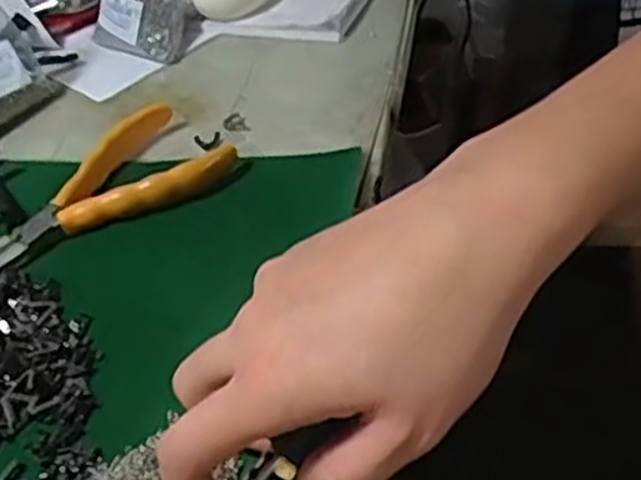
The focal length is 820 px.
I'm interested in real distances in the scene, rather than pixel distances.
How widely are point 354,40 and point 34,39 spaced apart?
0.23m

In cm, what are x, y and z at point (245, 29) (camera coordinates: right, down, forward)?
(-5.3, -14.8, 57.8)

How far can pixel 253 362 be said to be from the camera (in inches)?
9.91

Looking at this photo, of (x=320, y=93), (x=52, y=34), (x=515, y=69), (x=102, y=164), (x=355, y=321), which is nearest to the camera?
(x=355, y=321)

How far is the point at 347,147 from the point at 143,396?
0.602 feet

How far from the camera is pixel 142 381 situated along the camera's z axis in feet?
1.15

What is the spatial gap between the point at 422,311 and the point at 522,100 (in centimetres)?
85.7

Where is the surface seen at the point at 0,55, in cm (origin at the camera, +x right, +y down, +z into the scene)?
(-20.2, -11.7, 51.9)

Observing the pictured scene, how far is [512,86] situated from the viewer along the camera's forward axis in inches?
41.15

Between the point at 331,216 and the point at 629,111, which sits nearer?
the point at 629,111

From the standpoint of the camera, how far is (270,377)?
248mm

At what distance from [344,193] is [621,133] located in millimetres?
195

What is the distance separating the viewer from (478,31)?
4.331ft

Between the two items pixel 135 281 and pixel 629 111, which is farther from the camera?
pixel 135 281

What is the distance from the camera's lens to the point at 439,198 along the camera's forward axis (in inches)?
9.66

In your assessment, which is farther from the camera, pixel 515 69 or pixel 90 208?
pixel 515 69

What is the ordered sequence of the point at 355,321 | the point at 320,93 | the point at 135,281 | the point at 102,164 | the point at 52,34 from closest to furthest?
1. the point at 355,321
2. the point at 135,281
3. the point at 102,164
4. the point at 320,93
5. the point at 52,34

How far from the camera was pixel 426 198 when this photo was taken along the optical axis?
0.25 m

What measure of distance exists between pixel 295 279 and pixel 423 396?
0.06 m

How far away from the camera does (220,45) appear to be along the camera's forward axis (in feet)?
1.89

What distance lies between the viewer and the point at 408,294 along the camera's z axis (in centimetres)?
23.6

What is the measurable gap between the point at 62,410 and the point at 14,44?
28.4 cm

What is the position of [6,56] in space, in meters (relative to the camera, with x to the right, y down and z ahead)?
(-0.198, -0.116, 0.521)
